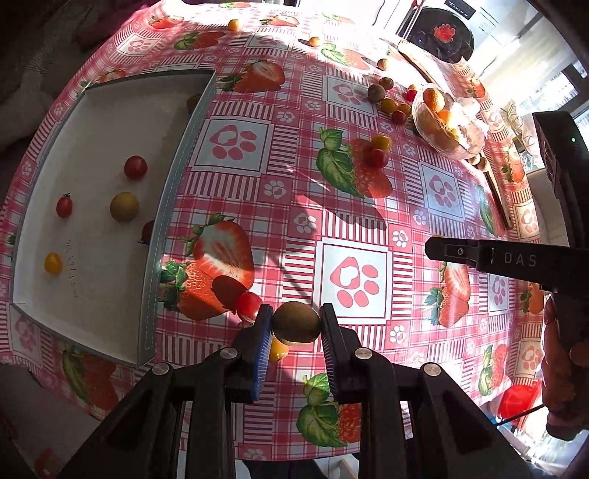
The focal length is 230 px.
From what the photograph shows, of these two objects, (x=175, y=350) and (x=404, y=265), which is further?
(x=404, y=265)

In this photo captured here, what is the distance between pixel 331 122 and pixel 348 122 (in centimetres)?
2.3

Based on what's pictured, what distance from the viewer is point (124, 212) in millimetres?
149

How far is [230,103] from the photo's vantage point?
212 mm

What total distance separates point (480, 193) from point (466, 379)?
27.6 centimetres

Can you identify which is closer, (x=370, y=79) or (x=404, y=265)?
(x=404, y=265)

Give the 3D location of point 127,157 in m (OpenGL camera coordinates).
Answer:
(-0.178, 0.098, -0.176)

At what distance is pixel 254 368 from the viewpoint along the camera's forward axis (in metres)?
0.068

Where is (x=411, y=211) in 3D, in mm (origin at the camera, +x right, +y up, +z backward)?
(127, 44, -225)

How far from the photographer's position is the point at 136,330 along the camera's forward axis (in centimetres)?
15.1

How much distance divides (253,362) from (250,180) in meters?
0.167

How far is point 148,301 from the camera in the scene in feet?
0.456

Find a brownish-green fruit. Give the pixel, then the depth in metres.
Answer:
(296, 323), 0.107 metres

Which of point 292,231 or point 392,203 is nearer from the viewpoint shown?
point 292,231

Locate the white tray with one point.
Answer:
(110, 154)

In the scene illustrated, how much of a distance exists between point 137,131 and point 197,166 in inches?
3.95

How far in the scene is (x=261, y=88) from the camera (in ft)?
0.737

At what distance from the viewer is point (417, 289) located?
0.208 meters

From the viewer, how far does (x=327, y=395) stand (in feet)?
0.562
